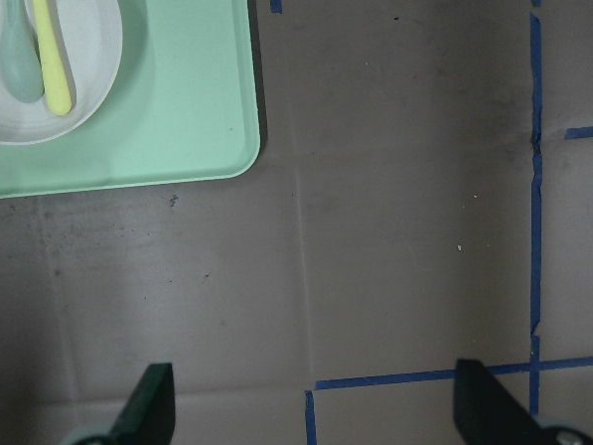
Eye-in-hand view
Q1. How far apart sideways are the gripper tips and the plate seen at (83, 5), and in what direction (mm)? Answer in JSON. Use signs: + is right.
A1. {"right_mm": -187}

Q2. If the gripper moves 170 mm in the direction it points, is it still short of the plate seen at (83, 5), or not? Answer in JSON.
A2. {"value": true}

